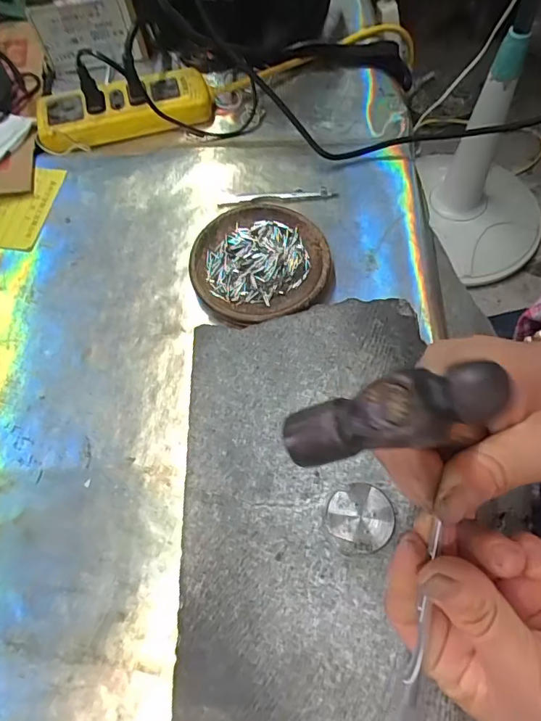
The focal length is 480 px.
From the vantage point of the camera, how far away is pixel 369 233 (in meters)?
0.415

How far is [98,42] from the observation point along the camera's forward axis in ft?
1.726

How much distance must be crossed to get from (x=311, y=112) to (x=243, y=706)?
506 millimetres

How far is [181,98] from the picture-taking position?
0.478 metres

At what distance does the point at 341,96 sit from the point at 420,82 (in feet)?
2.471

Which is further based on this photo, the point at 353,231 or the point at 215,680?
the point at 353,231

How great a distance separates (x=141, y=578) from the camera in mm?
310

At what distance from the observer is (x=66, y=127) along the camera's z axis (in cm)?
47.2

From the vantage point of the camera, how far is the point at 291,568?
255 millimetres

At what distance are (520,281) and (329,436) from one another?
3.249 ft

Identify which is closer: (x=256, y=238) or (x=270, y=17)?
(x=256, y=238)

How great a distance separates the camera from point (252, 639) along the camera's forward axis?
9.54 inches

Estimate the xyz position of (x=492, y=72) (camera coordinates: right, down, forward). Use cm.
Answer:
(35.5, -45.9, 76.4)

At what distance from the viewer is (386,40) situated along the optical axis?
536 millimetres

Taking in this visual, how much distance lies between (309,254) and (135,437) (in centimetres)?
20.1

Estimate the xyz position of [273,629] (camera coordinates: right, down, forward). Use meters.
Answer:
(0.002, 0.137, 0.244)

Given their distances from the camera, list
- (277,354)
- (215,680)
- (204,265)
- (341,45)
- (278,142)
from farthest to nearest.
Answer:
(341,45) → (278,142) → (204,265) → (277,354) → (215,680)

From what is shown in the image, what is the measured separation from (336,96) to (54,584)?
513 mm

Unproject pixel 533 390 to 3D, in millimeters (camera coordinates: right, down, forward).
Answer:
(104, 12, 189)

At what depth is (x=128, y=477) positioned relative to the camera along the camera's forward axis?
339 millimetres

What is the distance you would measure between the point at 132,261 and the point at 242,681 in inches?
12.85

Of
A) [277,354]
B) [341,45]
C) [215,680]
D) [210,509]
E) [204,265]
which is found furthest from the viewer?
[341,45]

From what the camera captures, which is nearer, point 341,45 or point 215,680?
point 215,680
